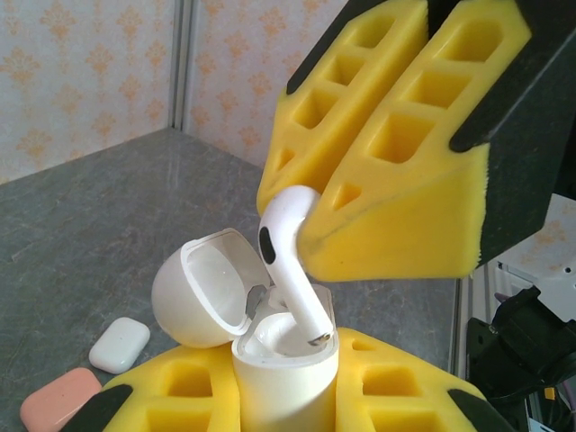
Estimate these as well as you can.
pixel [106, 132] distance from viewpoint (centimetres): 72.3
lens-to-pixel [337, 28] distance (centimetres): 9.6
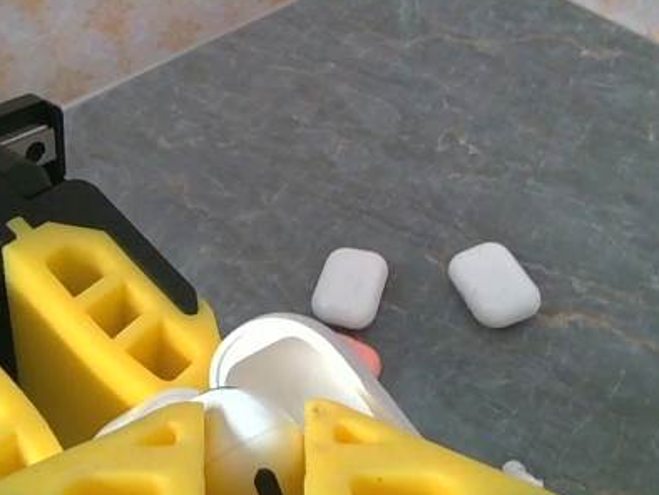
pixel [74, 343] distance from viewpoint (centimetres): 11.5
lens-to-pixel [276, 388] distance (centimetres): 10.2
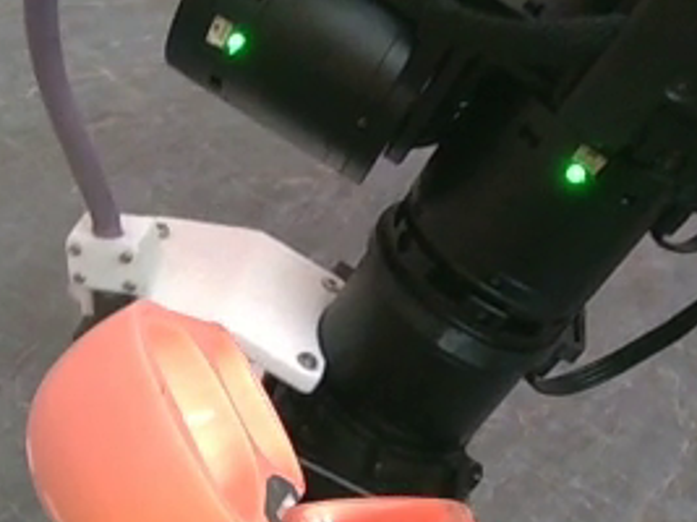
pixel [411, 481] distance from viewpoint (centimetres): 28.0
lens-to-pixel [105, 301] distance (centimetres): 27.7
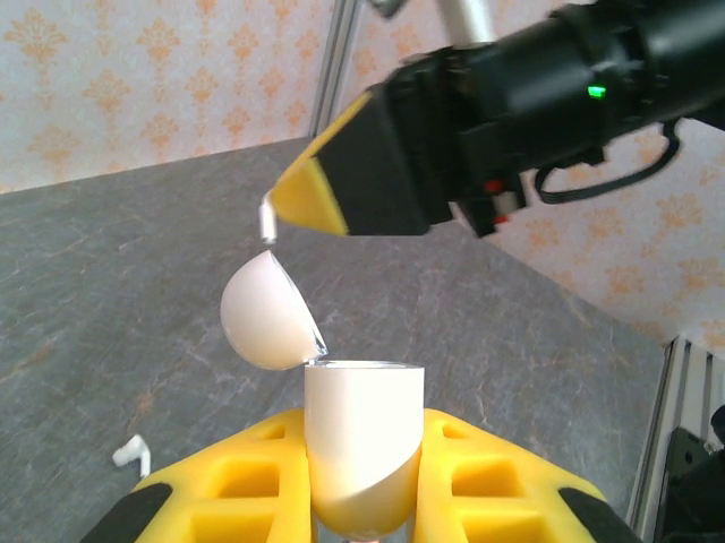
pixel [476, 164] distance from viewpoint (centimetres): 15.5
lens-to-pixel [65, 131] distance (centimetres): 55.2
